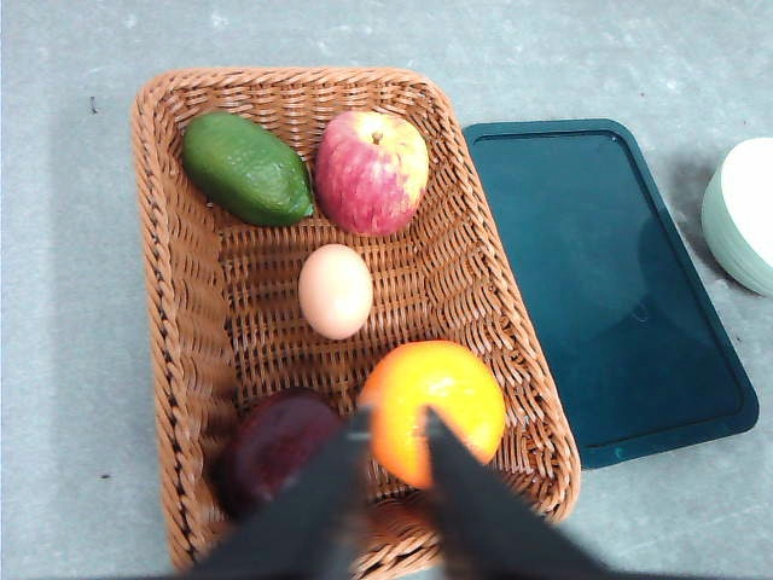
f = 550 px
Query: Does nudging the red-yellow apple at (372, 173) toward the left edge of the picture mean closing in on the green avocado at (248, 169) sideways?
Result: yes
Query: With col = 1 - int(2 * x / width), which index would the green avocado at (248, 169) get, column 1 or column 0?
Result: column 1
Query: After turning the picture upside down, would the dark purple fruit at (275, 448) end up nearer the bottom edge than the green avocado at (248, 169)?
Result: no
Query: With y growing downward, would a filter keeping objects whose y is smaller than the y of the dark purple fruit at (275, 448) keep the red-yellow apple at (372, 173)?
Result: yes
